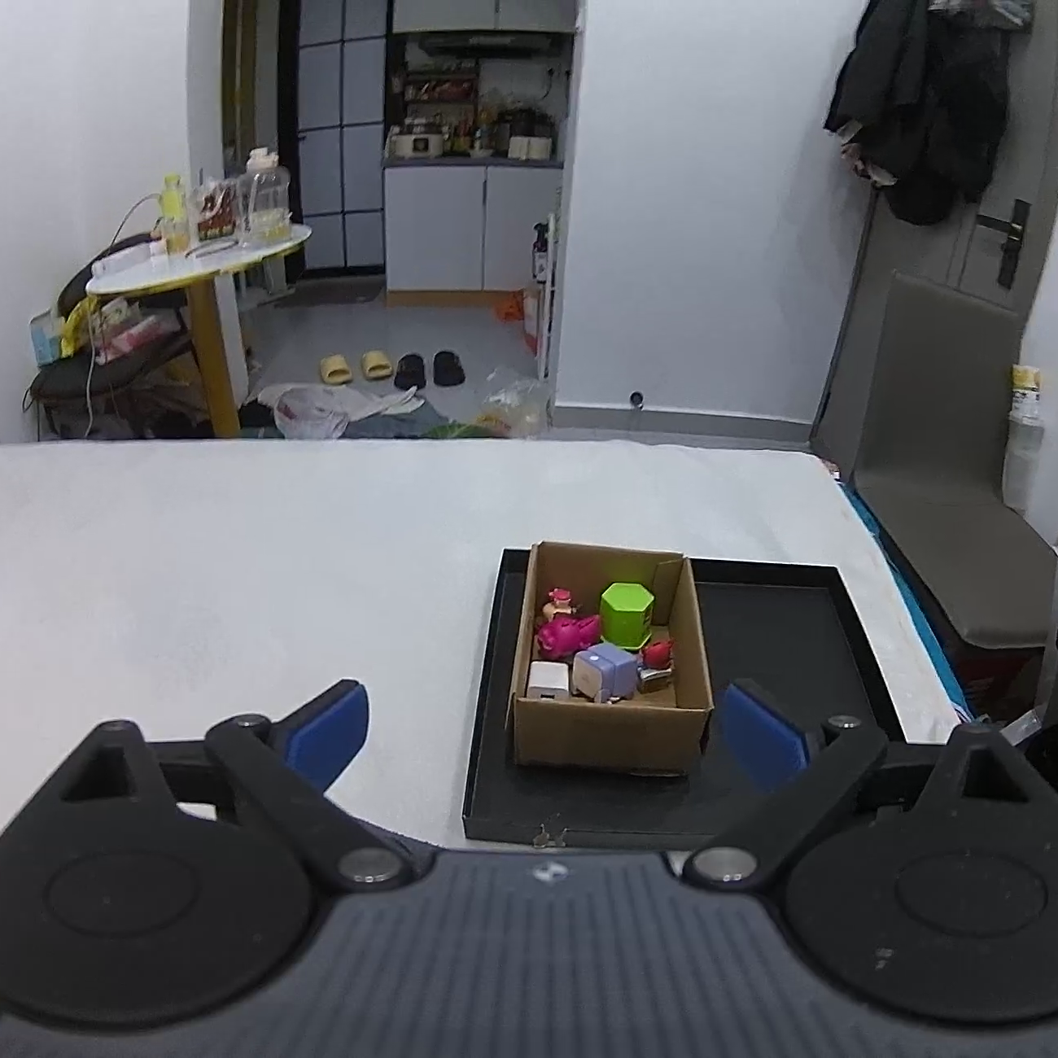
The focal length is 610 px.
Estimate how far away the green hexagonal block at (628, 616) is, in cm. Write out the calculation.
Real span ≈ 5.1 cm
Edge pixels: (599, 613), (651, 620)
Span in the image = √((651 - 599)² + (620 - 613)²) = 52 px
Depth = focal length × real span / span in the image = 610 × 5.1 / 52 = 59.8 cm
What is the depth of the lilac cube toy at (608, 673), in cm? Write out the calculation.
Real span ≈ 6.0 cm
Edge pixels: (573, 673), (640, 673)
Span in the image = 640 - 573 = 67 px
Depth = focal length × real span / span in the image = 610 × 6.0 / 67 = 54.6 cm
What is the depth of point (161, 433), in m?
1.499
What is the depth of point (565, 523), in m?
0.783
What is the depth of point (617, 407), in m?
1.896
